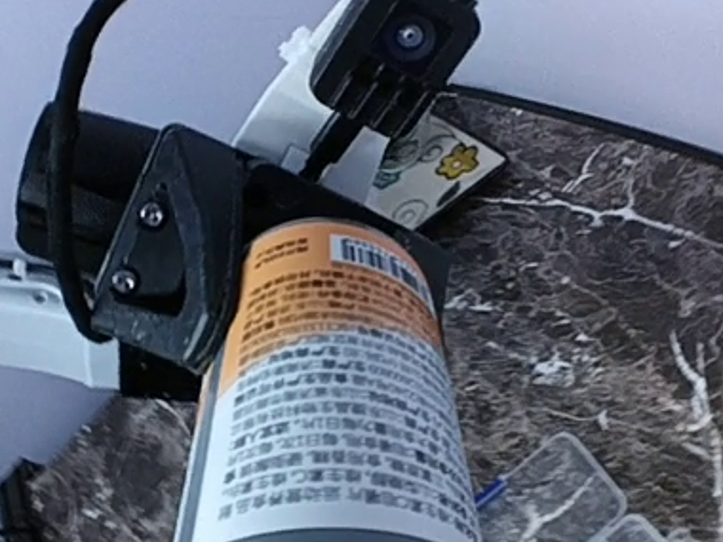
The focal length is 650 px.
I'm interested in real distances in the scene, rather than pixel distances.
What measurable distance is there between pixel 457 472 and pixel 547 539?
0.325m

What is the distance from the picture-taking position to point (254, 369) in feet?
0.358

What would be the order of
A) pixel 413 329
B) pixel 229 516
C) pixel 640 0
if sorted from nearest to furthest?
1. pixel 229 516
2. pixel 413 329
3. pixel 640 0

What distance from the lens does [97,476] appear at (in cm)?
63.0

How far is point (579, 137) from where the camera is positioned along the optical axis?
620 millimetres

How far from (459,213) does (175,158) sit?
1.579 feet

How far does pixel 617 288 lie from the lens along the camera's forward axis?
0.482m

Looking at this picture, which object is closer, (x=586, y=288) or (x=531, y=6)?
(x=586, y=288)

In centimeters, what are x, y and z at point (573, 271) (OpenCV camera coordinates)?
(17.3, -0.2, 51.5)

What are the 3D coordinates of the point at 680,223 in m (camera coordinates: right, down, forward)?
(0.260, -0.044, 0.491)

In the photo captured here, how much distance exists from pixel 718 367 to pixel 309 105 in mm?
340

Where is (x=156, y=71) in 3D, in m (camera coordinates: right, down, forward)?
(-0.223, -0.226, 0.679)

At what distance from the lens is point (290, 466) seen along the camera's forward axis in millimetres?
90

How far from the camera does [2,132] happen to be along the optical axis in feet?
1.975

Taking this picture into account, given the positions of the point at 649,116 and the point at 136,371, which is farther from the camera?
the point at 649,116

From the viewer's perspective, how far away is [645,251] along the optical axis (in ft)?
1.610

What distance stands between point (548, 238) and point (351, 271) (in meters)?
0.453

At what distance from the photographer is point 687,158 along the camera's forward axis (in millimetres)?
532

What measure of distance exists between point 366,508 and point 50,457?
79.8 centimetres

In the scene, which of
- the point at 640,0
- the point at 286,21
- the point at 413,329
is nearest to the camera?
the point at 413,329

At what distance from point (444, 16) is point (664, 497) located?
1.048ft

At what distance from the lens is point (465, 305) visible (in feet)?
1.794

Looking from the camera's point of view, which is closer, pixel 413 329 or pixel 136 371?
pixel 413 329
